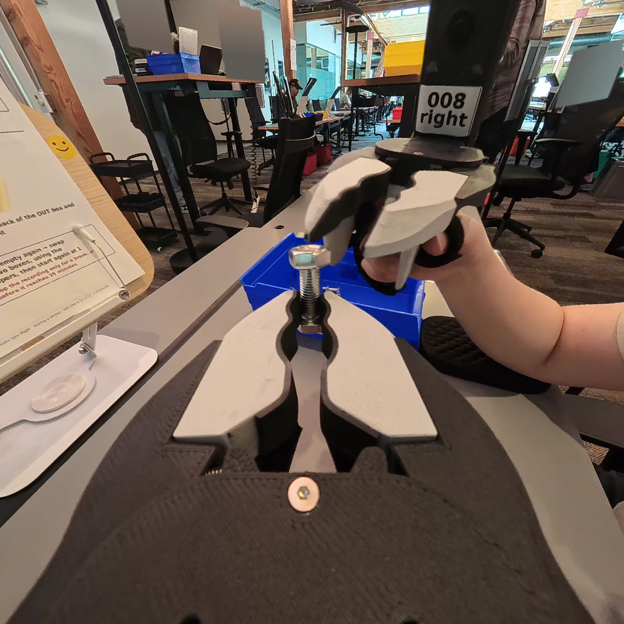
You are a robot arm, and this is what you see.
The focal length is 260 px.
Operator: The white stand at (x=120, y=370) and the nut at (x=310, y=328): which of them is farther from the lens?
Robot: The white stand.
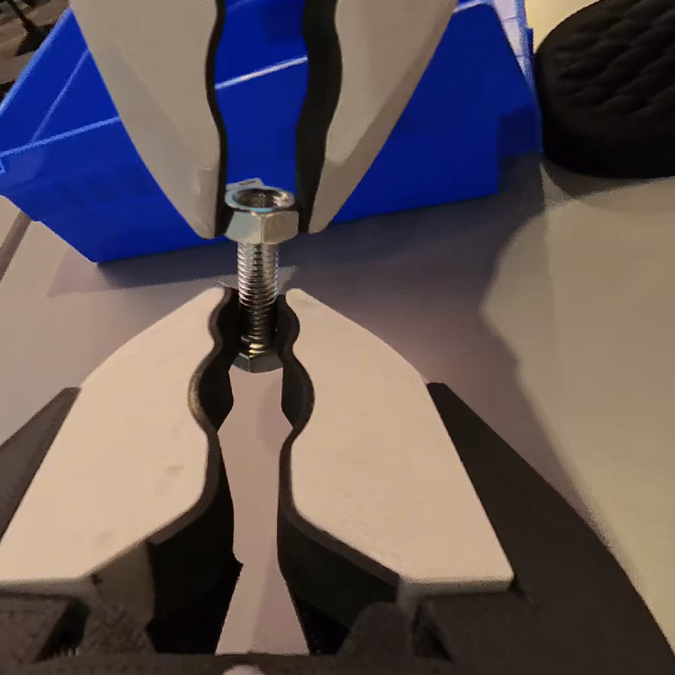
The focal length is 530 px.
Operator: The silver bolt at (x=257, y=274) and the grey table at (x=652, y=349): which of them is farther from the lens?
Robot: The grey table.
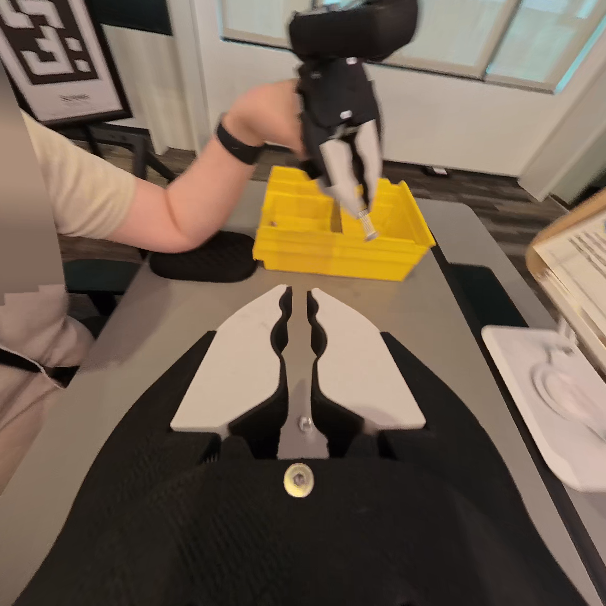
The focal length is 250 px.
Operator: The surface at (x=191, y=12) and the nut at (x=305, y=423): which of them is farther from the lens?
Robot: The surface at (x=191, y=12).
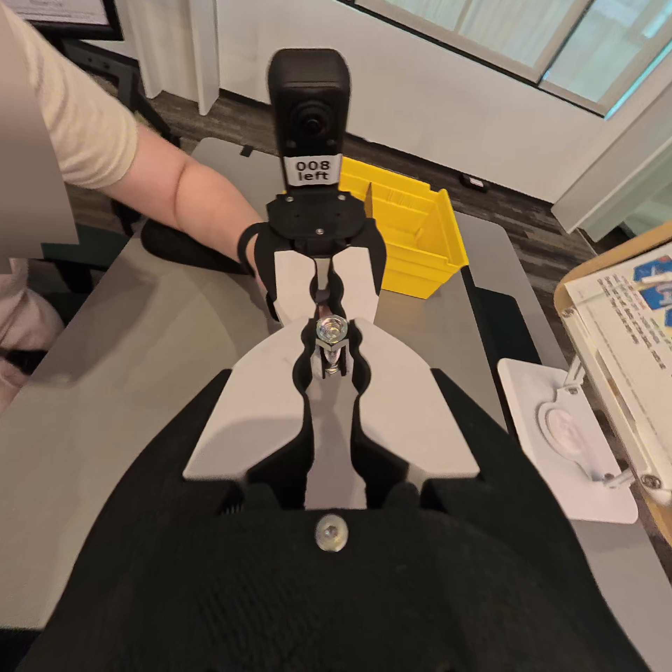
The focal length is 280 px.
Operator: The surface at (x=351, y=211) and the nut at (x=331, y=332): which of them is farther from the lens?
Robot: The surface at (x=351, y=211).
